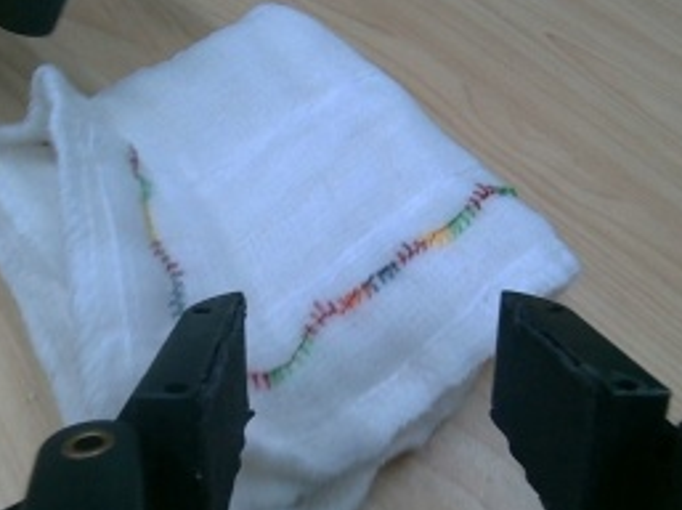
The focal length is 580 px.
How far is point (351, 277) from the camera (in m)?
0.145
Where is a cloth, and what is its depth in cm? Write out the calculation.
Location: (256, 173)
Edges: (37, 73), (411, 447)
Size in pixels = sqrt((411 - 37)**2 + (447 - 73)**2) = 529 px
True size ~ 13.2 cm
Distance from the camera = focal length * true size / size in pixels = 580 * 13.2 / 529 = 14.5 cm
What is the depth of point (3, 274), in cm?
15.9
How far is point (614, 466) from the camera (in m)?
0.069
